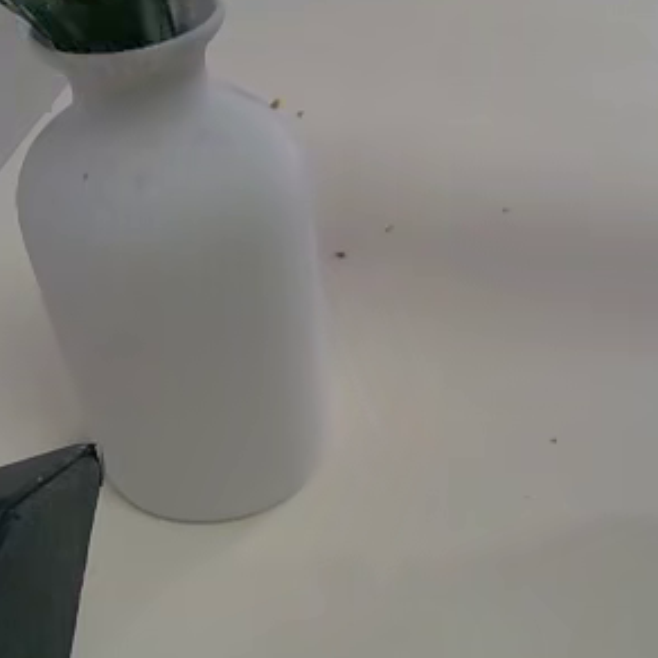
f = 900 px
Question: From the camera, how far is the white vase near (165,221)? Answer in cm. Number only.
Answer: 20.5

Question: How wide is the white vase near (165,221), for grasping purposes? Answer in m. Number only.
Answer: 0.072

